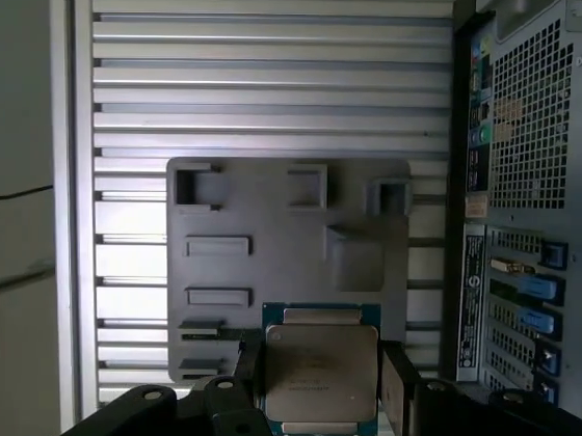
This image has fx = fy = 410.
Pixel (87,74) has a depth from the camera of 369mm.
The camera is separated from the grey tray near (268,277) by 370mm.
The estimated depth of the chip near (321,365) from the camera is 154mm.
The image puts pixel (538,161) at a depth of 258mm.
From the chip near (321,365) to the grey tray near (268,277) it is 219mm.
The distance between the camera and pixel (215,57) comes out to 369mm.
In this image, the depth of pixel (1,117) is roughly 1192mm.
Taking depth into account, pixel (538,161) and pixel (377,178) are 136mm apart.
